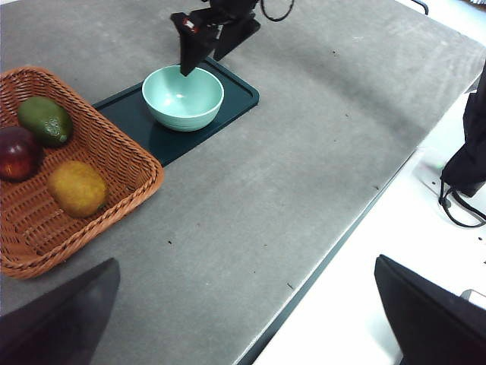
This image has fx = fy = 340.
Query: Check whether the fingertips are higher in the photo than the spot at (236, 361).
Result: yep
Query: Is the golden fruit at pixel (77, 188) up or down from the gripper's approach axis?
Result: down
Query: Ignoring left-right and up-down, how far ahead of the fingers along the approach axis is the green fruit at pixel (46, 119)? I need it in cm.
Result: 34.1
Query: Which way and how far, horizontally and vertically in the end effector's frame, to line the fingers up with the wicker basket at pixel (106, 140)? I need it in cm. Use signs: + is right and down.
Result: (-18.7, 3.6)
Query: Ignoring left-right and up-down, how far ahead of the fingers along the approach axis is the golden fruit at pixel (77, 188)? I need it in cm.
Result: 26.6
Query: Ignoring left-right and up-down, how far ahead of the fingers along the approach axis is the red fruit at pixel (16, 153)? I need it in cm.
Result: 29.1
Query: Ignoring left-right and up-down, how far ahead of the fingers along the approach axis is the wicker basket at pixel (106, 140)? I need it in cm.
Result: 33.9
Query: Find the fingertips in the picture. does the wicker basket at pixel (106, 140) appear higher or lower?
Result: higher
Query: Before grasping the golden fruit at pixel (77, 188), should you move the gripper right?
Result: nope
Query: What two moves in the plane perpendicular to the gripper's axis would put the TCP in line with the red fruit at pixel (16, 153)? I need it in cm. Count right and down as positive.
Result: (-27.6, 4.0)
